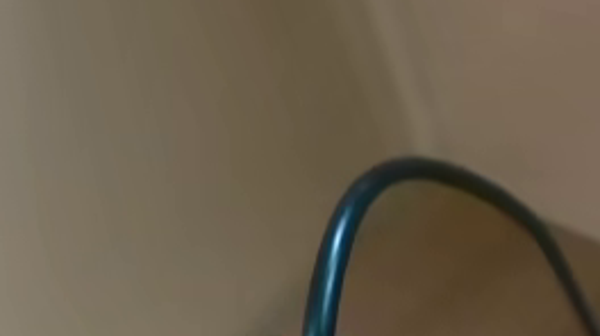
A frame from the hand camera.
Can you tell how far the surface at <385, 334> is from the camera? It's 639 millimetres away.
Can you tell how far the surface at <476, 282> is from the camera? It's 646 millimetres away.
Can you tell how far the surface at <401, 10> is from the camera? It's 613 millimetres away.
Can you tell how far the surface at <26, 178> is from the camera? It's 500 millimetres away.
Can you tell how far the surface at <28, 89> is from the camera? It's 481 millimetres away.
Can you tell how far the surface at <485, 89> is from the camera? It's 601 millimetres away.
